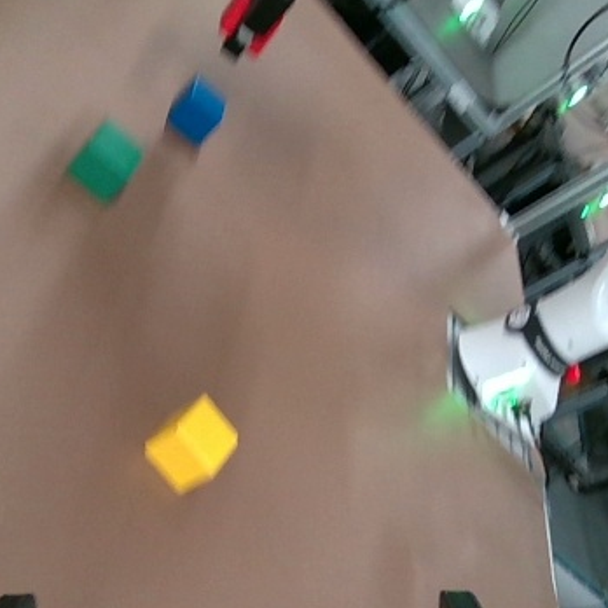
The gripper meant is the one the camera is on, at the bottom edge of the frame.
- Would the gripper have to move left or right to meet the block at <191, 448>?
= left
- How much farther forward along the gripper's pointing direction is the block at <191, 448> than the fingertips in centimetres?
= 39.5
